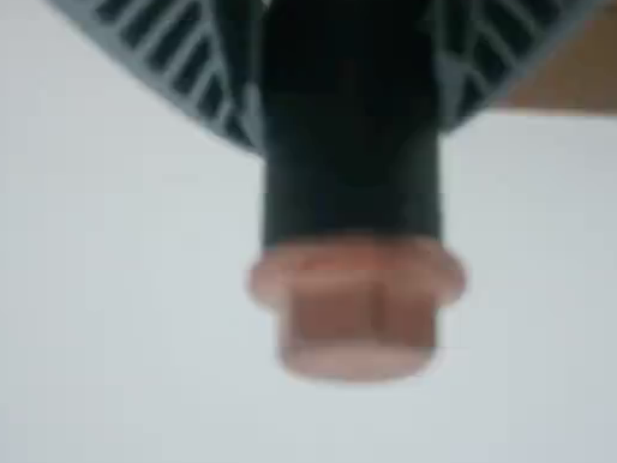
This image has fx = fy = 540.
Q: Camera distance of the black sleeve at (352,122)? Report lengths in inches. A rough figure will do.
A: 4
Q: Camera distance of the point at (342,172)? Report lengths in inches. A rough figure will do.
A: 4
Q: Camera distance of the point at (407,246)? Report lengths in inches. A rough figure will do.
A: 4
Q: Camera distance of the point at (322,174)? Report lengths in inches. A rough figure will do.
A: 4
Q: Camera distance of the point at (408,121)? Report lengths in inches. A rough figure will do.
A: 5
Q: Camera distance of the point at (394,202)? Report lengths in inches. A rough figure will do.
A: 4
